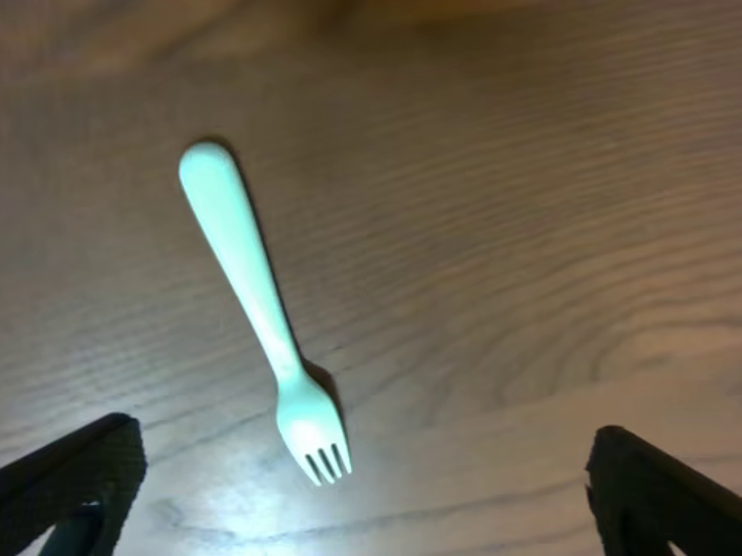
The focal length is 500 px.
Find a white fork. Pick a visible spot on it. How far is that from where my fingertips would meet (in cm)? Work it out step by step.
Where the fingertips would meet: pixel (360, 460), depth ≈ 9.5 cm
White fork: pixel (309, 423), depth ≈ 22.0 cm
Ahead = object depth - fingertip depth = 22.0 - 9.5 = 12.5 cm
Right of the fingertips ≈ -2.3 cm
Down from the fingertips ≈ 3.0 cm
Total distance = √(ahead² + right² + down²) = √(12.5² + (-2.3)² + 3.0²) = 13.1 cm
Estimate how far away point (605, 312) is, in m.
0.24
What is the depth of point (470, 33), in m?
0.21
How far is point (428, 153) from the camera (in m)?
0.22
